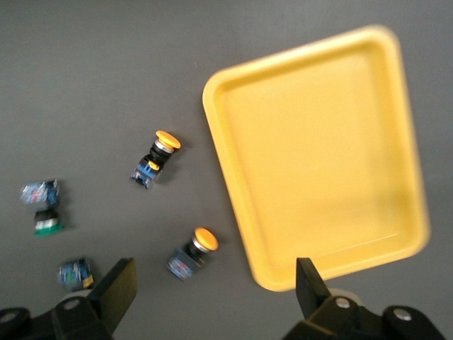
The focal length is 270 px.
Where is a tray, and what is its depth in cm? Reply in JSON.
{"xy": [319, 155], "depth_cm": 40.6}
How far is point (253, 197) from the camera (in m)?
0.417
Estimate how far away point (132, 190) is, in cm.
41.5
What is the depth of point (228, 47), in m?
0.379
